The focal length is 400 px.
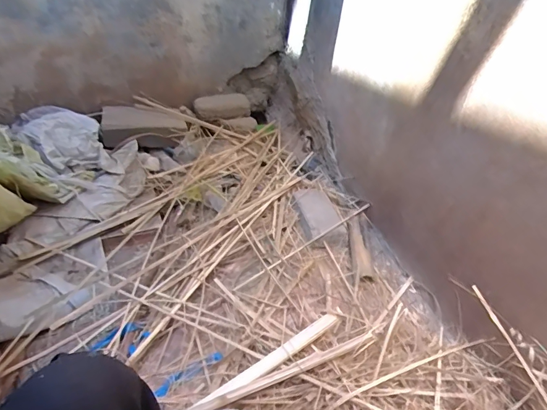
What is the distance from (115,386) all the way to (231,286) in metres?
0.665

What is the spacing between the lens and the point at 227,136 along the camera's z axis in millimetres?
1412

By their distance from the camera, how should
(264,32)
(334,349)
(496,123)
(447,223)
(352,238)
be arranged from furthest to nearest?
(264,32), (352,238), (447,223), (334,349), (496,123)

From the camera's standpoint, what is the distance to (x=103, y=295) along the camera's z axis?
3.016 ft

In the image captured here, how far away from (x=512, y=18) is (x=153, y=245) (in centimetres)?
92.9

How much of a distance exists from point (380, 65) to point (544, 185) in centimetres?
76.4

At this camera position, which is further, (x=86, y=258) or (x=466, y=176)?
(x=86, y=258)

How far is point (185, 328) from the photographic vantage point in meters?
0.942

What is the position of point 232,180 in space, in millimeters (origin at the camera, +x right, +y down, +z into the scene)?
(-132, -79, 1294)

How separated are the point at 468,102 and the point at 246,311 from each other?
65.7 centimetres

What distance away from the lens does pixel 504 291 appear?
0.808m

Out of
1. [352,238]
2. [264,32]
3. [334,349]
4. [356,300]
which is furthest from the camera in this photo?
[264,32]

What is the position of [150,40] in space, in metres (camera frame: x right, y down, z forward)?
(-0.400, -0.535, 1.306)

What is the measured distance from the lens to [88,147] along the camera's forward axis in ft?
3.994

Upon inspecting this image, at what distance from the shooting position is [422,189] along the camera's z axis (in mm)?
982

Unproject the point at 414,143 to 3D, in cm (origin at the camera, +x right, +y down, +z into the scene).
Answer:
(33.6, -14.7, 95.9)

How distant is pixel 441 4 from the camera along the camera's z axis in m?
1.201

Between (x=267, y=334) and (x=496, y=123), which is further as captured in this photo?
(x=267, y=334)

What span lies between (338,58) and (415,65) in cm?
30.0

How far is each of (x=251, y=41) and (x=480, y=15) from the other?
841 millimetres

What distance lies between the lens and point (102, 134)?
128.1 centimetres

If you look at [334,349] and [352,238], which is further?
[352,238]

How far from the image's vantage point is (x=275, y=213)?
1218 mm
